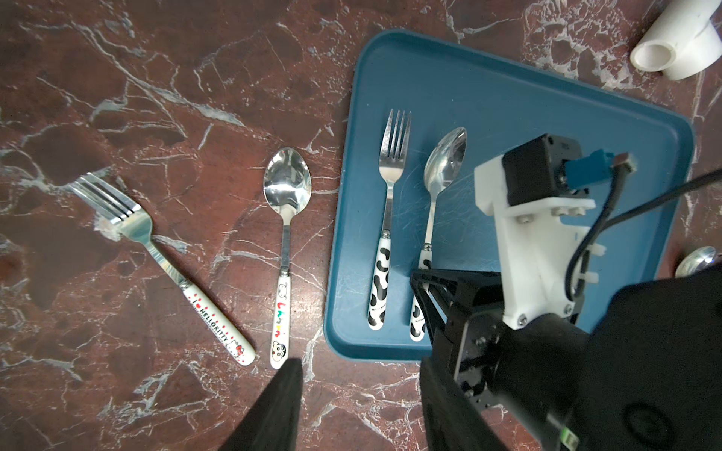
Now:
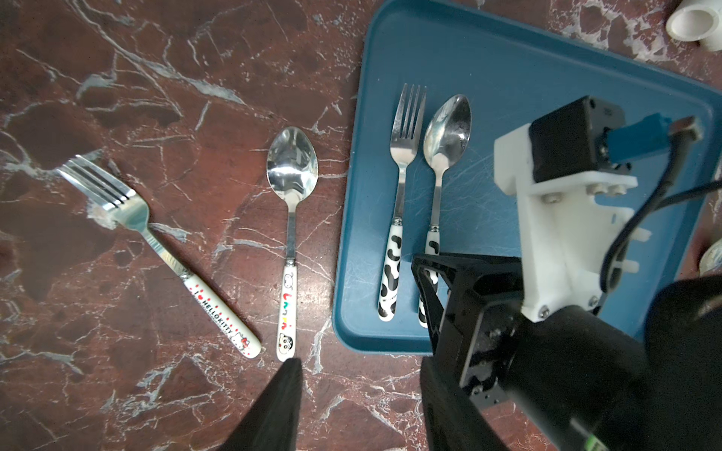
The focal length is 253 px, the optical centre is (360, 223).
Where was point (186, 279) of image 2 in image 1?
[185, 288]
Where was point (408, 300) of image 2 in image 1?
[398, 310]
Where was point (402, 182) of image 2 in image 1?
[390, 197]
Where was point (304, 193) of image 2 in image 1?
[298, 208]
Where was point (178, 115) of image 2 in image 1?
[182, 136]
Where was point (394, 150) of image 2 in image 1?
[382, 169]
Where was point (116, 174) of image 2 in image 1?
[123, 190]
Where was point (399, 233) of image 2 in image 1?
[388, 246]
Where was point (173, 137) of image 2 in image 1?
[177, 156]
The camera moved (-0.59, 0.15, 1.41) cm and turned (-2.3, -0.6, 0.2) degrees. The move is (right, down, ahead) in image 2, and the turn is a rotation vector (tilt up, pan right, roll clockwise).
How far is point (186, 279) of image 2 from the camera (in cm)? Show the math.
In image 1: (185, 288)
Lens distortion: small
Corrected for the turn = (185, 288) rotated by (2.3, 0.6, -0.2) degrees = (191, 277)
Parallax in x = 191 − 186 = 5 px, too small to triangulate
Depth by eye ≈ 19.2 cm
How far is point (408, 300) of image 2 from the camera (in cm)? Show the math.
In image 1: (398, 310)
Lens distortion: small
Corrected for the turn = (398, 310) rotated by (2.3, 0.6, -0.2) degrees = (400, 299)
Parallax in x = 400 − 408 = -8 px, too small to triangulate
Depth by eye ≈ 23.4 cm
